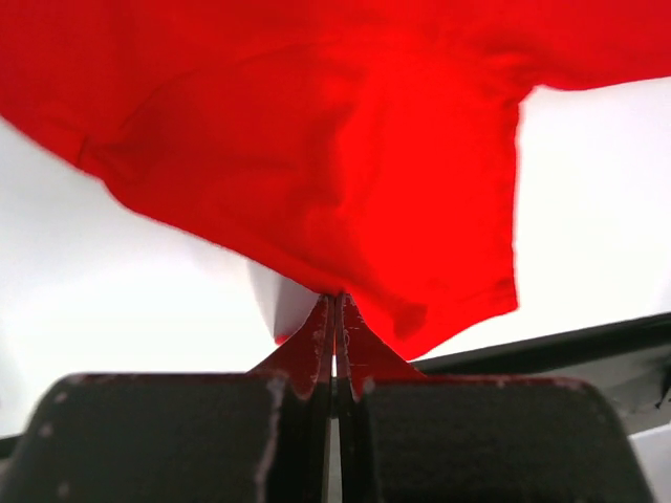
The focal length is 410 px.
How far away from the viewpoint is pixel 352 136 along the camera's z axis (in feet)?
0.60

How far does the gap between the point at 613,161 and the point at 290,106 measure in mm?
191

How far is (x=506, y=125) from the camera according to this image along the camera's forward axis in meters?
0.20

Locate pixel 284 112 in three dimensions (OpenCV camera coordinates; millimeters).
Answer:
(-23, -60, 173)

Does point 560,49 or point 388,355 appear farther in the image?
point 560,49

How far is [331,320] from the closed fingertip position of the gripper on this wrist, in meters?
0.03

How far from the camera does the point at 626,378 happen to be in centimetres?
34.9

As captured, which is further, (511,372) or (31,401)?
(511,372)

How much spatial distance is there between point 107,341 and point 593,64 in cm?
27.8

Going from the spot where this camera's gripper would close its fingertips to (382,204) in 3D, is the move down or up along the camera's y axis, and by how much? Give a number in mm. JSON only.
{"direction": "up", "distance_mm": 42}

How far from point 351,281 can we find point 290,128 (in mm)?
84

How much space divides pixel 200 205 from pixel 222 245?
2.2 centimetres

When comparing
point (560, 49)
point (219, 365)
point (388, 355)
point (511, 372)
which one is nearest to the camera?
point (388, 355)

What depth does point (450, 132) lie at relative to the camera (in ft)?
0.64

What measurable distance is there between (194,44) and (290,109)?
43 millimetres

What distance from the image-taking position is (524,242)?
0.25 metres

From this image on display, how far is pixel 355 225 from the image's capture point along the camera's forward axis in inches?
7.94

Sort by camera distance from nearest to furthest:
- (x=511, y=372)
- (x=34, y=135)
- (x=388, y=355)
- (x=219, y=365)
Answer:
(x=388, y=355) → (x=34, y=135) → (x=219, y=365) → (x=511, y=372)

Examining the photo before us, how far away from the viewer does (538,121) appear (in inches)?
8.22

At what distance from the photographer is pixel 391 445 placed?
1.23 inches

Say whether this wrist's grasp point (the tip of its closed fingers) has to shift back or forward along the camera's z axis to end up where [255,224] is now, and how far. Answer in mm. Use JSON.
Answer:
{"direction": "forward", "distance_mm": 40}

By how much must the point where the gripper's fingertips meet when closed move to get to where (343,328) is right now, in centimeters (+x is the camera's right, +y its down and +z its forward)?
(0.3, 0.2, -4.1)

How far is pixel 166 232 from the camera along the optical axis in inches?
7.33

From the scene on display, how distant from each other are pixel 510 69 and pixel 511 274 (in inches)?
4.62

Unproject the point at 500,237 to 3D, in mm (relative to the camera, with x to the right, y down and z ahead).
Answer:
(92, -10, 233)

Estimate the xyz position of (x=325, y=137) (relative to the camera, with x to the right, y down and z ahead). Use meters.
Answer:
(-0.006, -0.052, 0.180)

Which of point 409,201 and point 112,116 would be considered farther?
point 409,201
